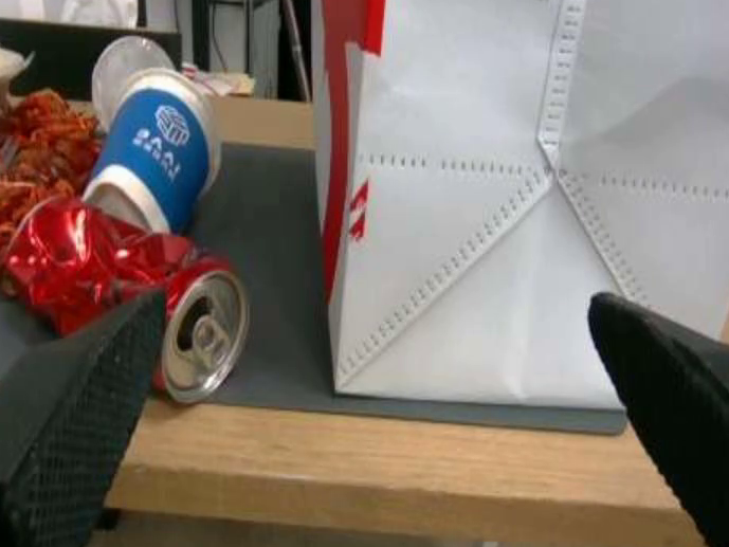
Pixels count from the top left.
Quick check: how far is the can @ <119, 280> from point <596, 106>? 23.0 centimetres
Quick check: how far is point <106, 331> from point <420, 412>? 19.1 centimetres
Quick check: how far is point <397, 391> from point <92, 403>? 19.2 centimetres
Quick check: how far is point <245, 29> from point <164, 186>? 175.3 centimetres
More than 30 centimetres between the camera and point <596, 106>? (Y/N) N
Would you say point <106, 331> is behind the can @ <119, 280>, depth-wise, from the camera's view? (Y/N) N
